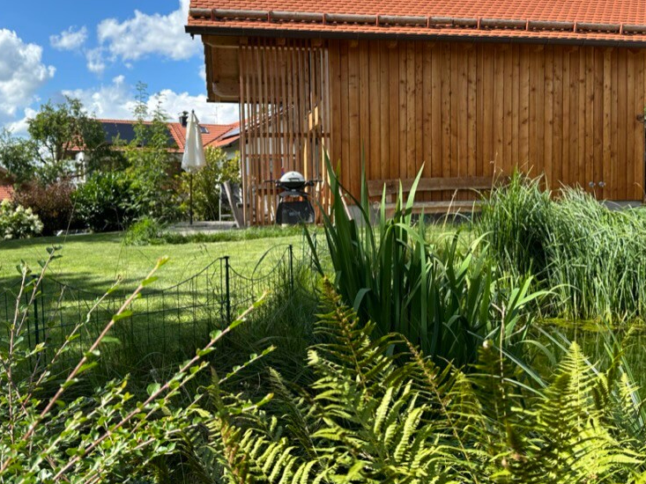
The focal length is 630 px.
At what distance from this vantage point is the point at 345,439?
94 centimetres

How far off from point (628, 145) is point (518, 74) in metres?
2.69

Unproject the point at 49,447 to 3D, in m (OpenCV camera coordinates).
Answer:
(-0.50, 0.38, 1.20)

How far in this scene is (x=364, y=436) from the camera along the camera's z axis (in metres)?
0.96

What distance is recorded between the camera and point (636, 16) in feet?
42.2

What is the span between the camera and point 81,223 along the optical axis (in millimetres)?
14368

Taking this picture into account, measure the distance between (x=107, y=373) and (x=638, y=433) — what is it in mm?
2071

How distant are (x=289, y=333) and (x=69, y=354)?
117 cm

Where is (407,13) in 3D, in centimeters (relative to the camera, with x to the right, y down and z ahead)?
(166, -450, 1222)

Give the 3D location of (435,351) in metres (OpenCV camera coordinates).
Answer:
(0.45, 0.44, 2.52)

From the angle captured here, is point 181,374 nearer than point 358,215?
Yes

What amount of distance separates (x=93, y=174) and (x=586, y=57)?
438 inches

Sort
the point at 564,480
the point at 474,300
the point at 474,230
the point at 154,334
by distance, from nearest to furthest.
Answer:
the point at 564,480 < the point at 474,300 < the point at 154,334 < the point at 474,230

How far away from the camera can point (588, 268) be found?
4266 mm

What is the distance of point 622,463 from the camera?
1.23 meters

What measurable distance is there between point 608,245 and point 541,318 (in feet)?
3.93

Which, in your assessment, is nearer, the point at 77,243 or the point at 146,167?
the point at 77,243

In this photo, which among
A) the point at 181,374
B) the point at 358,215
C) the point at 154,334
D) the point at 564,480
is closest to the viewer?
the point at 564,480

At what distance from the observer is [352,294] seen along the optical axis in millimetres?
2642

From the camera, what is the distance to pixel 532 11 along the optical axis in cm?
1294

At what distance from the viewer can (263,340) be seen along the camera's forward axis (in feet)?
8.87

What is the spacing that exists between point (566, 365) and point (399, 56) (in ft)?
36.1

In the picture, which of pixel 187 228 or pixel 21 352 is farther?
pixel 187 228
